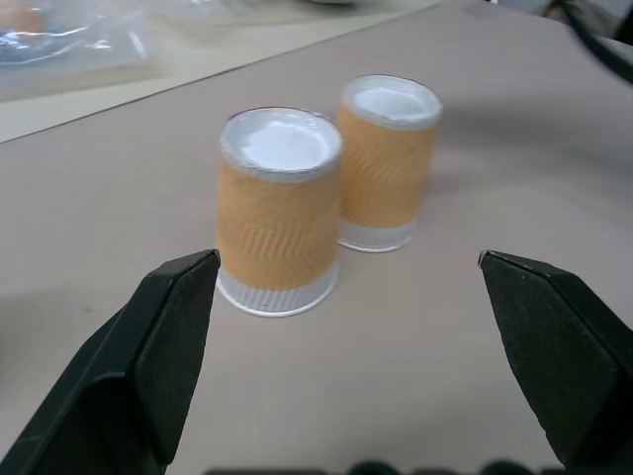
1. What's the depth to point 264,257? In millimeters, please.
179 mm
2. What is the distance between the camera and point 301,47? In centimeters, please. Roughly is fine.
44 cm
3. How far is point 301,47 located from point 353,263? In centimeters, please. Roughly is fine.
31 cm
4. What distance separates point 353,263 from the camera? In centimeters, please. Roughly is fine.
23 cm
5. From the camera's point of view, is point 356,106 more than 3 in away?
Yes
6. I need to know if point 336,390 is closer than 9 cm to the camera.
No
